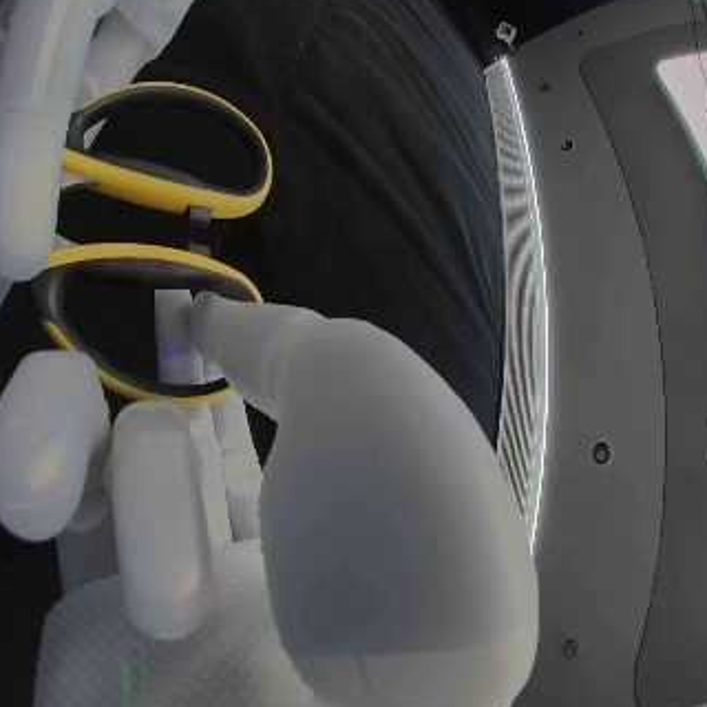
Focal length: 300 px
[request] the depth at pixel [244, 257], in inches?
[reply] The depth is 20.0 in.
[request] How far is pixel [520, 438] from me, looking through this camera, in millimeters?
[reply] It's 1247 mm away.
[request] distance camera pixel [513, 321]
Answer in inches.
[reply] 56.6 in from the camera.
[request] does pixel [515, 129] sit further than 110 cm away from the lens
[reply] Yes
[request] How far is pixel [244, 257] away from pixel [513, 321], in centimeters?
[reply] Best guess: 137.2 cm.
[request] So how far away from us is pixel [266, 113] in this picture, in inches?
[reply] Looks like 22.3 in.
